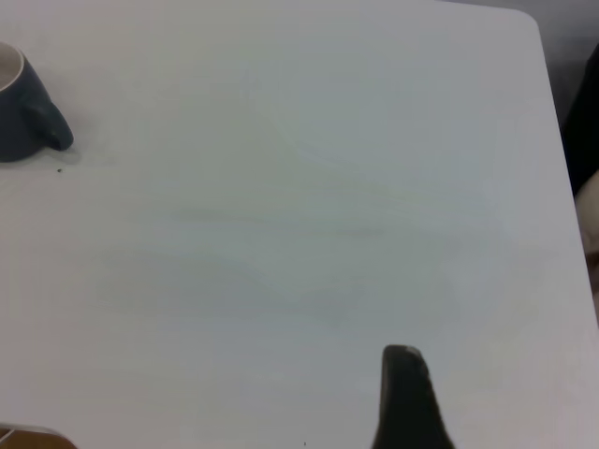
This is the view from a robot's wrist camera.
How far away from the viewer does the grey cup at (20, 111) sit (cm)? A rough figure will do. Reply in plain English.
Approximately 51 cm.
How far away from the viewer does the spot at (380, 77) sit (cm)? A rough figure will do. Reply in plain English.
Approximately 65 cm.
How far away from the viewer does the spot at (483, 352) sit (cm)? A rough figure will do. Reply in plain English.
Approximately 49 cm.
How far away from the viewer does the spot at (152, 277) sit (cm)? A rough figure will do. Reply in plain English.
Approximately 51 cm.
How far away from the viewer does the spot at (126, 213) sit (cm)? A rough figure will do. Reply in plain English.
Approximately 54 cm.
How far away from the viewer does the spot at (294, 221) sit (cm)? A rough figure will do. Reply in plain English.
Approximately 55 cm.
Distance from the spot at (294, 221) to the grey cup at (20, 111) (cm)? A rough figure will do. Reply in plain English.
It's about 27 cm.
